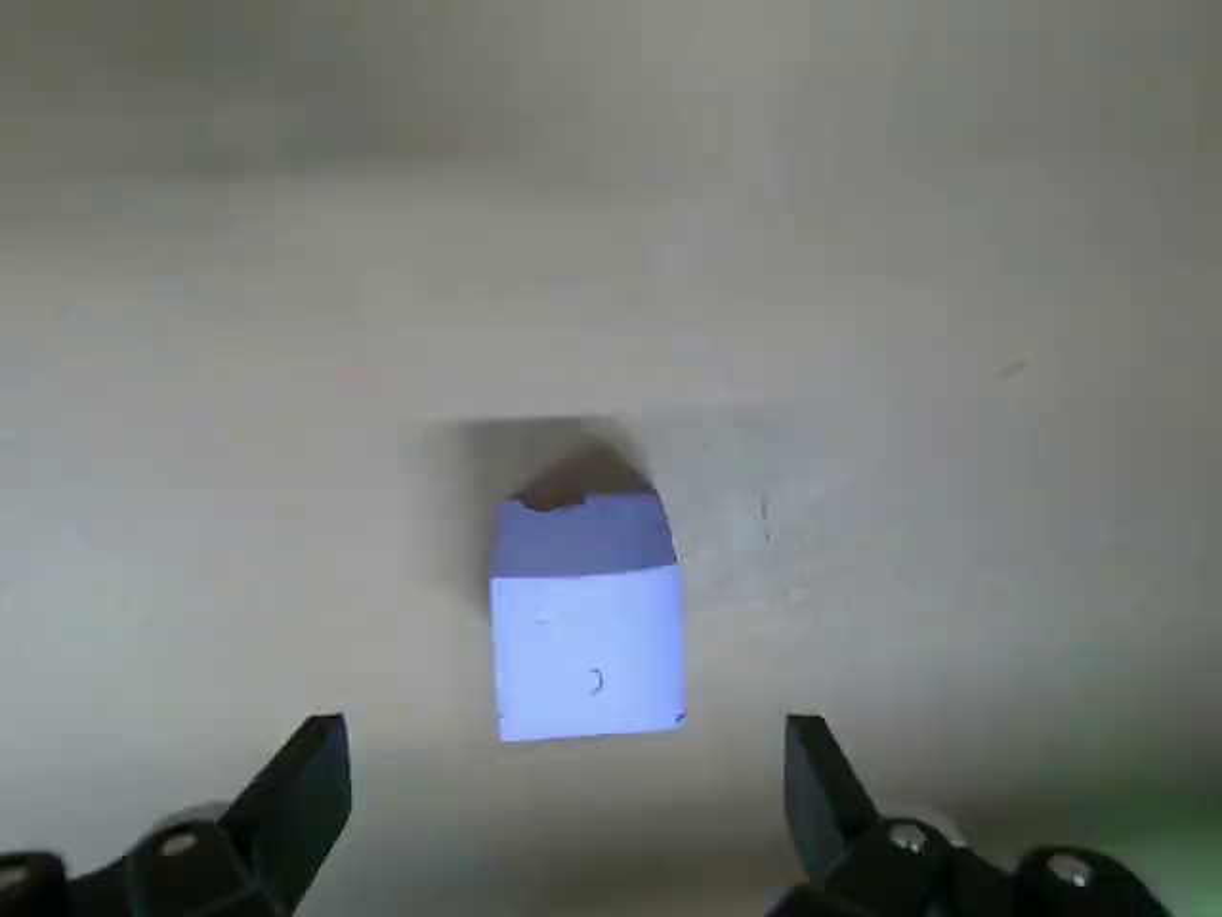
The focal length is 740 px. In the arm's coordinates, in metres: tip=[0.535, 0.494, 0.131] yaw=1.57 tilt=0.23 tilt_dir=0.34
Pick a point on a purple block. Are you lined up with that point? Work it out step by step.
Purple block: at (587, 619)
Spot straight below the gripper: (567, 577)
Offset right in the image ≈ 0.005 m
Offset up in the image ≈ -0.013 m
Image right, in the arm's axes = (cos(yaw), sin(yaw)) = (cos(1.57), sin(1.57)) = (0.001, 1.000)
Image up, in the arm's axes = (-sin(yaw), cos(yaw)) = (-1.000, 0.001)
Move = offset right * image right + offset up * image up = 0.005 * (0.001, 1.000) + (-0.013) * (-1.000, 0.001) = (0.013, 0.005) m
Goal = tip + move = (0.535, 0.494) + (0.013, 0.005) = (0.548, 0.499) m
Length of the move = sqrt(0.013^2 + 0.005^2) = 0.014 m
Lined up (within 0.02 m)? 0.014 < 0.02, so yes
